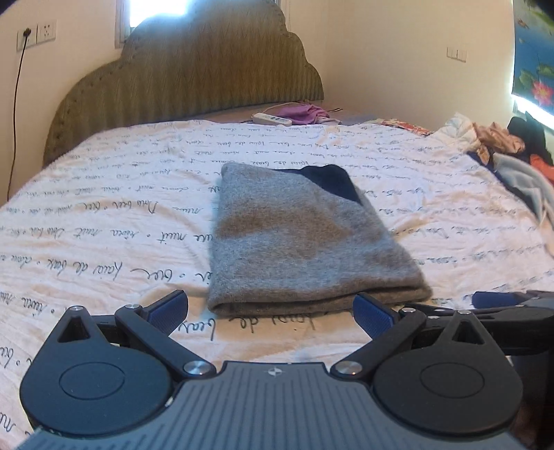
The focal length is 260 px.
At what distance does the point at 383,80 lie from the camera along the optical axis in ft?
5.638

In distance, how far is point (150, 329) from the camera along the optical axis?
0.076 metres

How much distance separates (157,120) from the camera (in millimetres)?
997

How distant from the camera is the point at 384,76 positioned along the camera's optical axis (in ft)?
5.576

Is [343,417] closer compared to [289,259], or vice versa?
[343,417]

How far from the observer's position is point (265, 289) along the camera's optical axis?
0.201 meters

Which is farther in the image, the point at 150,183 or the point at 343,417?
the point at 150,183

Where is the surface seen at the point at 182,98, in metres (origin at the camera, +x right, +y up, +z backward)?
(-0.424, 0.639, -1.052)

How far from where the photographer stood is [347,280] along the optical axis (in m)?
0.215

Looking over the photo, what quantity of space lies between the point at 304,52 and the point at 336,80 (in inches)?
19.06

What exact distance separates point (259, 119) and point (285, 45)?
3.024 ft

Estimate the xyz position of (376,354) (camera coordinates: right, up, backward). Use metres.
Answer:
(0.030, -0.035, -0.065)

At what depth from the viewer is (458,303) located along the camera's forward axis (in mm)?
222

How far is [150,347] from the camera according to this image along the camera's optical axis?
0.066 metres

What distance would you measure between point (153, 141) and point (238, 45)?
96.2 cm

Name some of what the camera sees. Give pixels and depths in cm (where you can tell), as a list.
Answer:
- white remote (271, 119): 100.3 cm
- grey knit garment (297, 242): 26.1 cm
- padded olive headboard (193, 69): 101.7 cm
- cable (26, 35)
- purple cloth (304, 112): 103.6 cm

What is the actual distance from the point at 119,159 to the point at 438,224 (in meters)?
0.661

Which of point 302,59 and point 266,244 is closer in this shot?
point 266,244
